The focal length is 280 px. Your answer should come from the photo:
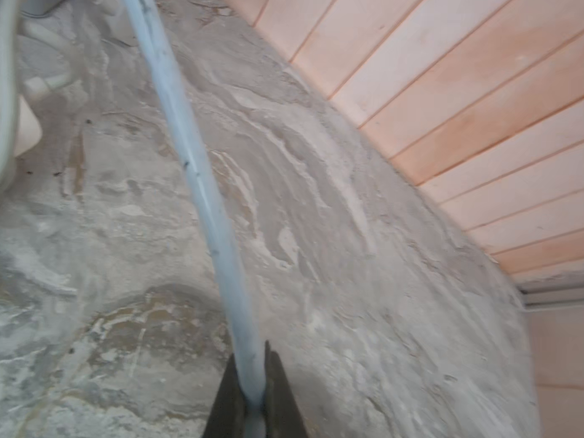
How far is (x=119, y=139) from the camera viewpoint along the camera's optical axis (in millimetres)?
208

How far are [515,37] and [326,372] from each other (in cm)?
38.1

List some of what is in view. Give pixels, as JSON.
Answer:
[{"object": "cord", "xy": [185, 152]}]

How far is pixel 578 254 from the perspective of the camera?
47.5 cm

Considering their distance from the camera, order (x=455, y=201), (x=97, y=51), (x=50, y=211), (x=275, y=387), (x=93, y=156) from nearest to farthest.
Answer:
1. (x=275, y=387)
2. (x=50, y=211)
3. (x=93, y=156)
4. (x=97, y=51)
5. (x=455, y=201)

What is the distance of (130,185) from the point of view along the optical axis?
0.202 meters

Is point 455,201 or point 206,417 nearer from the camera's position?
point 206,417

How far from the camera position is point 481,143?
0.416 meters

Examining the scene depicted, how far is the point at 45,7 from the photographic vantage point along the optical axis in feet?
0.652

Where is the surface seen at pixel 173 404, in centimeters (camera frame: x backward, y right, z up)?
(-17.5, -7.6, -11.0)

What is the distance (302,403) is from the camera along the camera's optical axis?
0.227 metres

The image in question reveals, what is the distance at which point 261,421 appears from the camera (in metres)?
0.073

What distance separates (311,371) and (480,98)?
14.40 inches

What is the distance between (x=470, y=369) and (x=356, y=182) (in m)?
0.242

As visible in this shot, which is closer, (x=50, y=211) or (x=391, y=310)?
(x=50, y=211)

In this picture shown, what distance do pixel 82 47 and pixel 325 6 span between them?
0.932 ft

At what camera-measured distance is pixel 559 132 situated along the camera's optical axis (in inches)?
14.97

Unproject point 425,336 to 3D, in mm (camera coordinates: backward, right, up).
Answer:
(-340, 145, -121)
